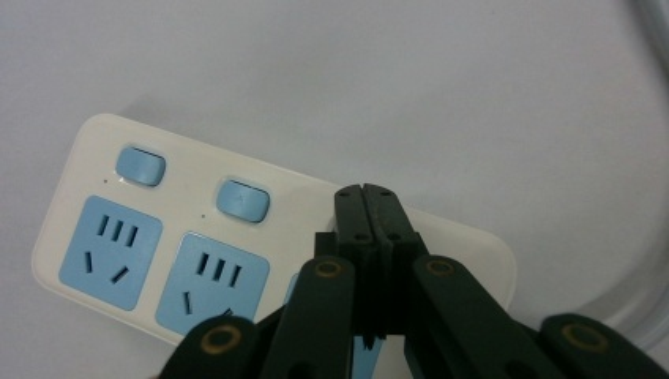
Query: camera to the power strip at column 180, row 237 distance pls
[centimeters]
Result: approx. 12.1 cm
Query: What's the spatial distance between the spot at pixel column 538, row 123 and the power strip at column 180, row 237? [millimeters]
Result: approx. 146 mm
